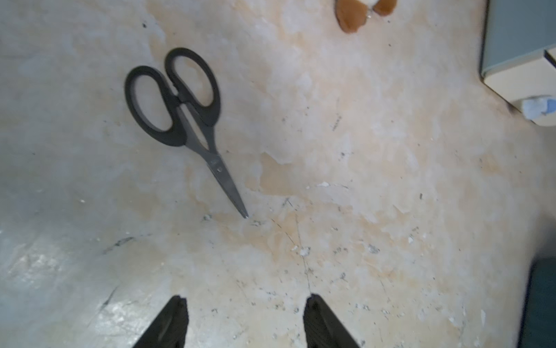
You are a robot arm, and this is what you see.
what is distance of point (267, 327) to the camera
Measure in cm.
about 17.3 centimetres
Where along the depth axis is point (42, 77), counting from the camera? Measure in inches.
about 4.5 inches
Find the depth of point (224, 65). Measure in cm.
about 16.5 centimetres
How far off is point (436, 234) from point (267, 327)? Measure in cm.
about 21.1 centimetres
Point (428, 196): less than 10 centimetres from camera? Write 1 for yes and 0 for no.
0
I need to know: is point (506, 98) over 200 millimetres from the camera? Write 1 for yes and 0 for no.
1
